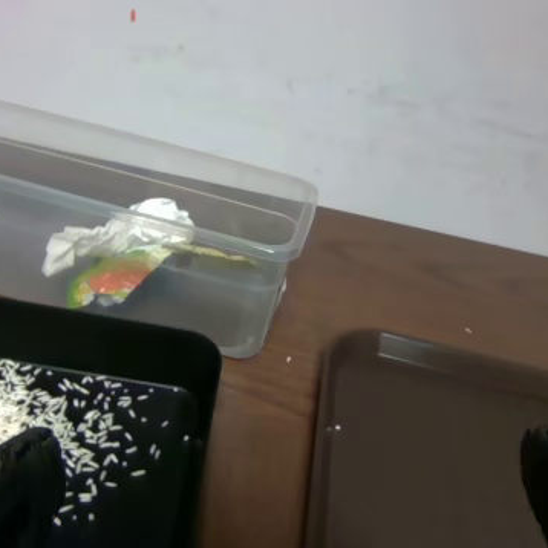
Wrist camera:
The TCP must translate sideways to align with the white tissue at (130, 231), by 10 centimeters left.
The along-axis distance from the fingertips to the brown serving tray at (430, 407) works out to 21 centimeters.
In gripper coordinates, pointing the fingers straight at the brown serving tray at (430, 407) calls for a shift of 10 centimeters right and 17 centimeters down.
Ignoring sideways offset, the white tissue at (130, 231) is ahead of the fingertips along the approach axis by 22 centimeters.
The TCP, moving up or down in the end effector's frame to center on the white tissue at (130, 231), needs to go 4 centimeters down.
